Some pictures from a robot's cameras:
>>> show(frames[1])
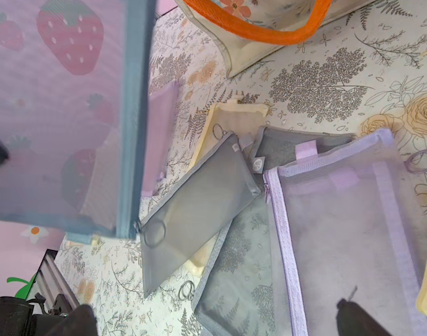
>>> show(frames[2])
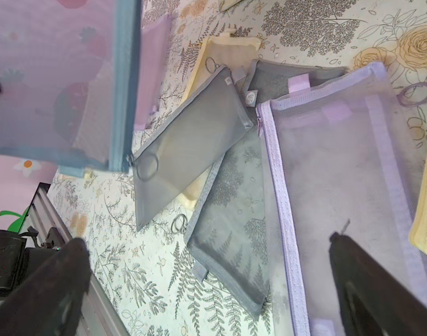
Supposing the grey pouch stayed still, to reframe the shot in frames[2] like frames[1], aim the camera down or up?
up
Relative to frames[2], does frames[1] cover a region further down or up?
up
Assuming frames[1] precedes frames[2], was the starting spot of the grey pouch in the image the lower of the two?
yes
